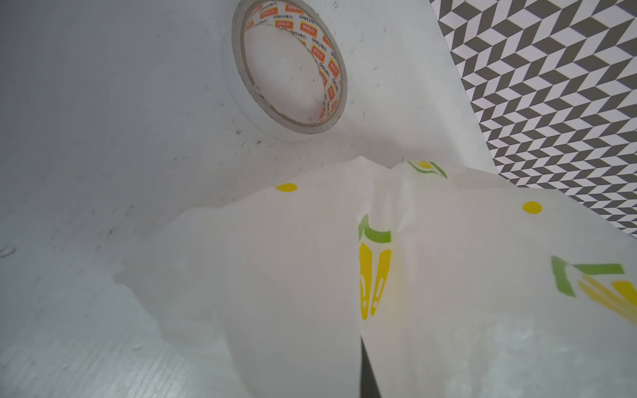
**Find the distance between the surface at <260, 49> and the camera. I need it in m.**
It's about 0.170 m away.

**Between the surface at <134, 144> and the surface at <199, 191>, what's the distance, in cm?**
Just about 3.9 cm.

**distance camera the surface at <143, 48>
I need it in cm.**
The camera is 13.0 cm from the surface at <143, 48>.

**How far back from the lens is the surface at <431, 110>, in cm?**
Roughly 33.6 cm from the viewpoint.

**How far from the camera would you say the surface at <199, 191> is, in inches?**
Estimated at 5.8 in.

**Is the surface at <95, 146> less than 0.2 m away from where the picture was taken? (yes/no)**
Yes

